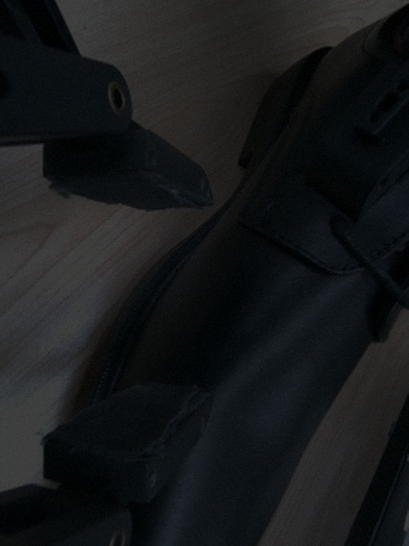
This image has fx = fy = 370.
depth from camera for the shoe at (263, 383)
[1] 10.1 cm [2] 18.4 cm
[1] 10.1 cm
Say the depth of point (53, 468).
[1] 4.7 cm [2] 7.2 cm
[2] 7.2 cm
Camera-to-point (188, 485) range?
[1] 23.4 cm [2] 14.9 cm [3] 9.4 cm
[3] 9.4 cm
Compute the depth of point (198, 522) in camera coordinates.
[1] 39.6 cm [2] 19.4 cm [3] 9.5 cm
[3] 9.5 cm
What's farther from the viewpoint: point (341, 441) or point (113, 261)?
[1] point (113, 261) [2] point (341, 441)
[2] point (341, 441)
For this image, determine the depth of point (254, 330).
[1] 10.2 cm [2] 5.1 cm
[1] 10.2 cm
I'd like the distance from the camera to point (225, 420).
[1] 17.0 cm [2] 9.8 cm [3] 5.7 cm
[2] 9.8 cm
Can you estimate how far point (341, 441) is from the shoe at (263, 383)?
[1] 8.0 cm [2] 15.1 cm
[2] 15.1 cm
